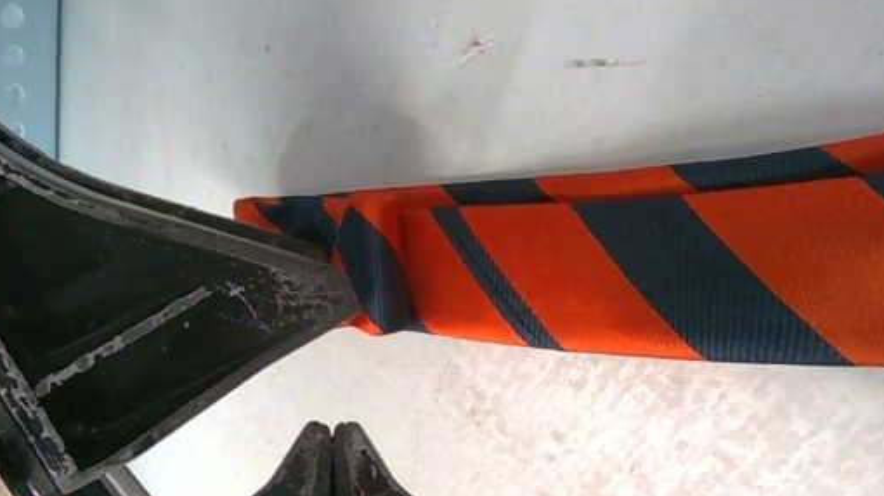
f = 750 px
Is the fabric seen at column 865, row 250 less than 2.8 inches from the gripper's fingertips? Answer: No.
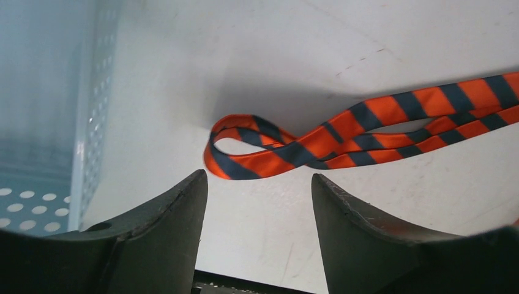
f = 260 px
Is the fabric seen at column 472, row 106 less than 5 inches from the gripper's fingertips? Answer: No.
